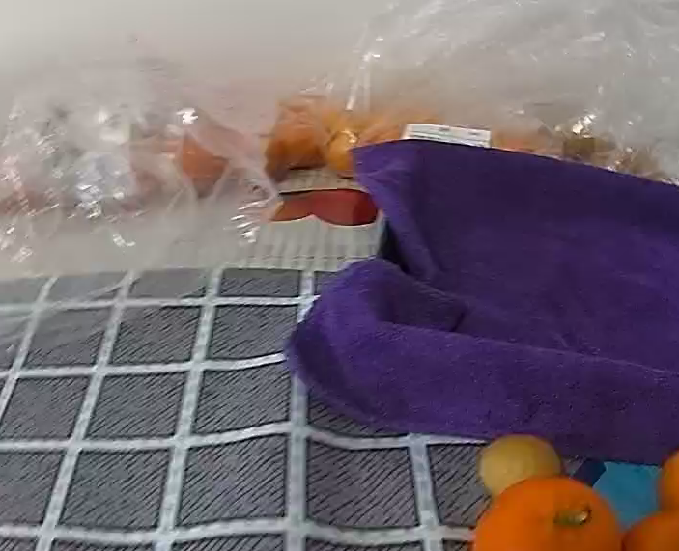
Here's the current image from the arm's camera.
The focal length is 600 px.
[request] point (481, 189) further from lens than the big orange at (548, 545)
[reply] Yes.
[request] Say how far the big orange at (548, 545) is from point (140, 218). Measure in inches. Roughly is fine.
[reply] Looks like 10 in.
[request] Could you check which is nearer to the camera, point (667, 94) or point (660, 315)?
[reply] Looks like point (660, 315).
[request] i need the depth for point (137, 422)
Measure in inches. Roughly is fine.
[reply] Maybe 8 in.
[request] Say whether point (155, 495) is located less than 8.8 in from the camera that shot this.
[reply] Yes.
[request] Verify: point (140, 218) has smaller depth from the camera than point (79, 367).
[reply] No.
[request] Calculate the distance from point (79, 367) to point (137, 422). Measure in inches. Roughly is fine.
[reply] Roughly 2 in in a straight line.
